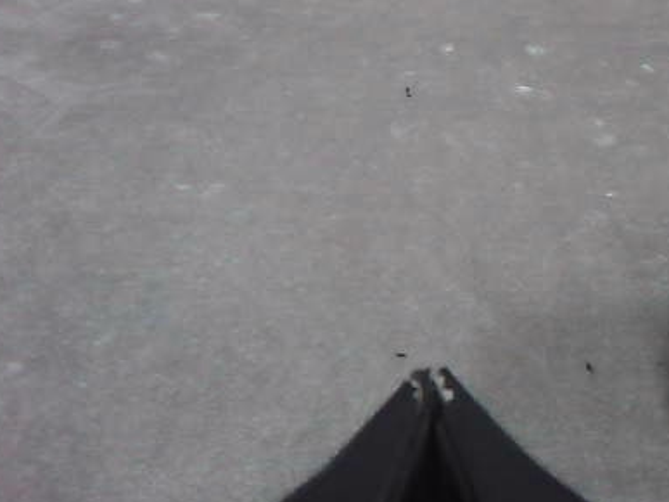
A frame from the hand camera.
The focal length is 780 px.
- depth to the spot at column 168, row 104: 501 mm
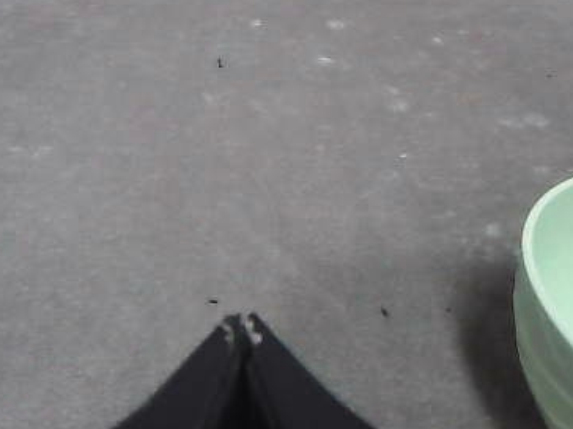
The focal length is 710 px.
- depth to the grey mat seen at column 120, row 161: 395 mm
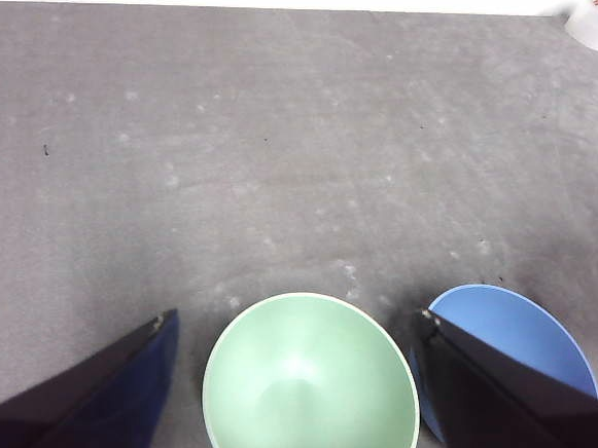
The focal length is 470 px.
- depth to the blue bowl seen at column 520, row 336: 424 mm
